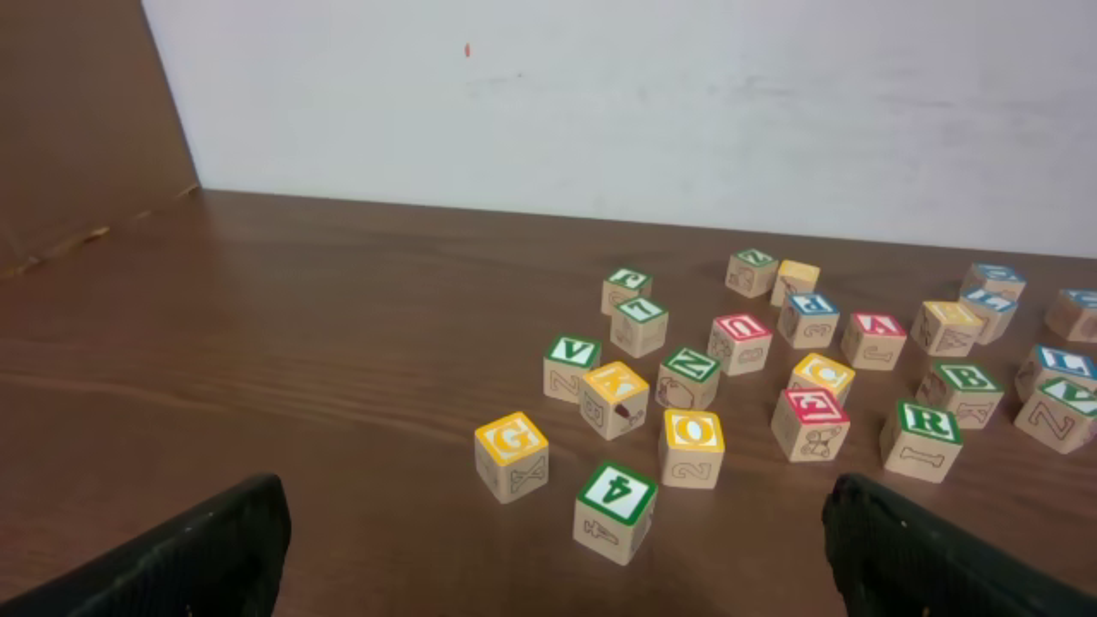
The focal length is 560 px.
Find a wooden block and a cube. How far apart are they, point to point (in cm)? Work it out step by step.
Wooden block: at (511, 444), depth ≈ 28.7 cm
Cube: at (919, 437), depth ≈ 29.9 cm
Gap across the image ≈ 22.0 cm
Depth gap = 29.9 - 28.7 = 1.2 cm
Straight-line distance = √(gap across the image² + depth gap²) = √(22.0² + 1.2²) = 22.0 cm
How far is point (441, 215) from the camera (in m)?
0.62
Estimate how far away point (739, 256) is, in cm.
47.9
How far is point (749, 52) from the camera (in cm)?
51.5
